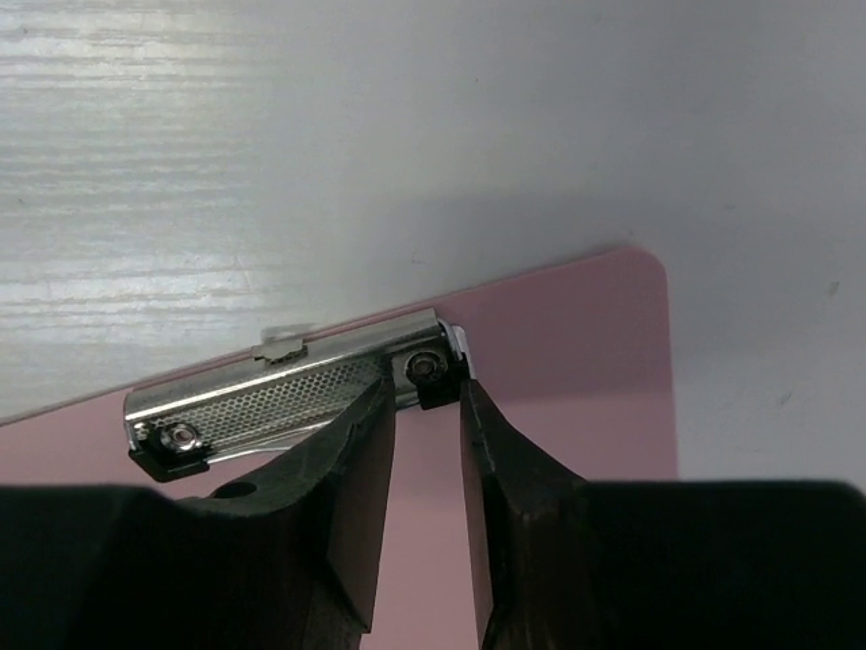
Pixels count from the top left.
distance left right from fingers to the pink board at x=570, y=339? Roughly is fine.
43 mm right
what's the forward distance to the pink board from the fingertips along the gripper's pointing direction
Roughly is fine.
around 16 mm
